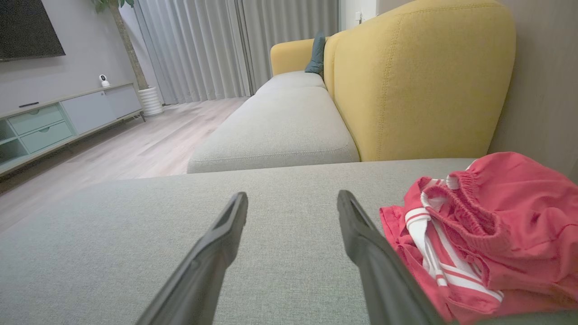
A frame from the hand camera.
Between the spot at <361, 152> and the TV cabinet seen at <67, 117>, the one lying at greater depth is the TV cabinet seen at <67, 117>.
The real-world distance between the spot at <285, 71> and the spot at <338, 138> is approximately 2307 millimetres.
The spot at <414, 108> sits 514 millimetres from the camera.
